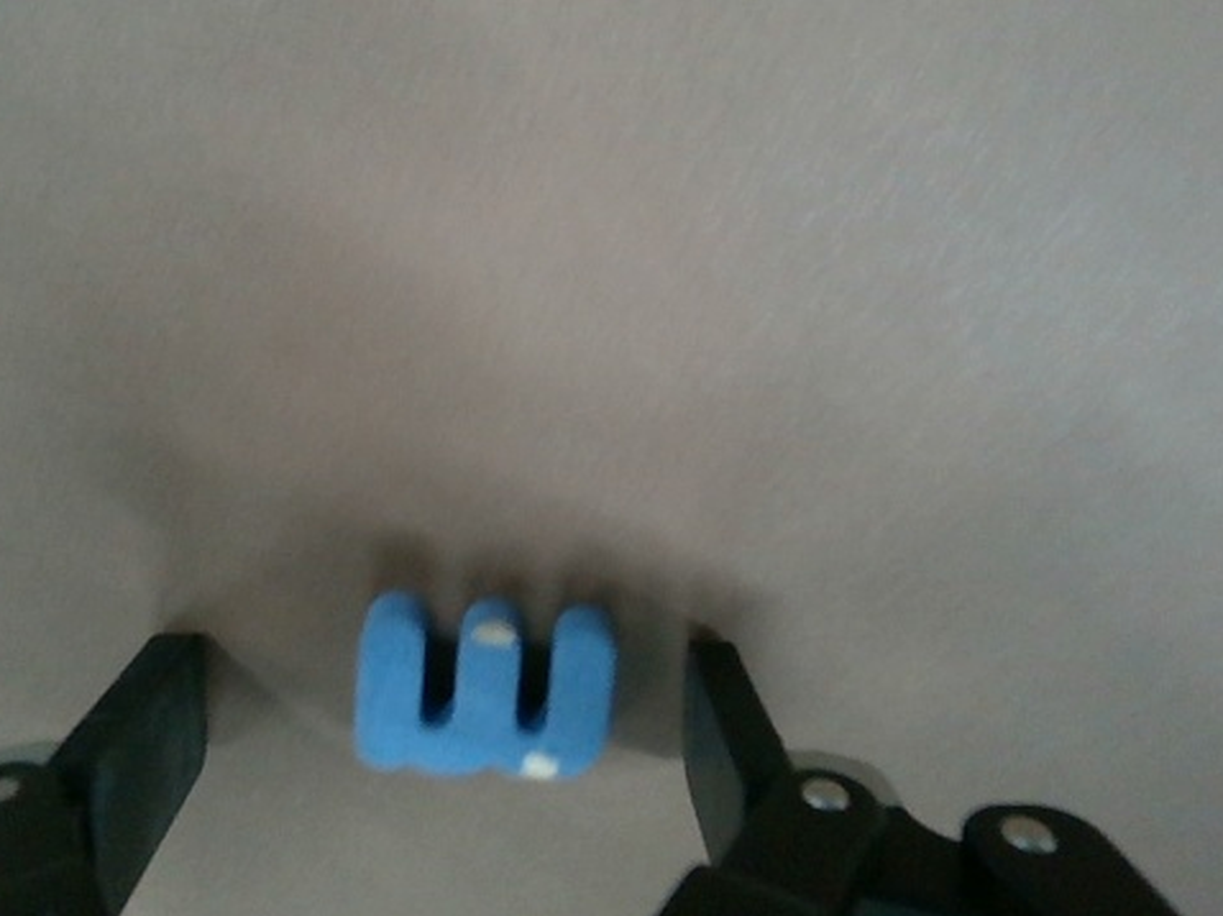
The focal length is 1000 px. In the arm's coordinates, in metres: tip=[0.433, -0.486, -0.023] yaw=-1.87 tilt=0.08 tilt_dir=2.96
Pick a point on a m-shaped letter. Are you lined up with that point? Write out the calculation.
M-shaped letter: pixel (489, 687)
Going straight down, the gripper lands at: (442, 710)
Gap right in the image: about 0.008 m
Gap up in the image: about 0.017 m
Image right, in the arm's axes = (cos(yaw), sin(yaw)) = (cos(-1.87), sin(-1.87)) = (-0.295, -0.956)
Image up, in the arm's axes = (-sin(yaw), cos(yaw)) = (0.956, -0.295)
Move = gap right * image right + gap up * image up = 0.008 * (-0.295, -0.956) + 0.017 * (0.956, -0.295) = (0.014, -0.013) m
Goal = tip + move = (0.433, -0.486) + (0.014, -0.013) = (0.447, -0.499) m
Distance to move = sqrt(0.014^2 + (-0.013)^2) = 0.019 m
Lined up (within 0.02 m)? 0.019 < 0.02, so yes
